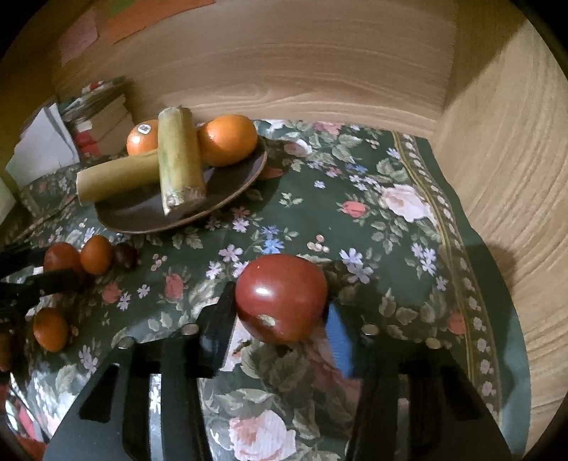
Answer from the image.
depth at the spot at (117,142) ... 281 millimetres.
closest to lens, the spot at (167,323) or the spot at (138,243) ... The spot at (167,323).
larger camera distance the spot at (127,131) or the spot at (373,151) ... The spot at (127,131).
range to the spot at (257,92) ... 262 millimetres.
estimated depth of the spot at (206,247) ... 156 millimetres.
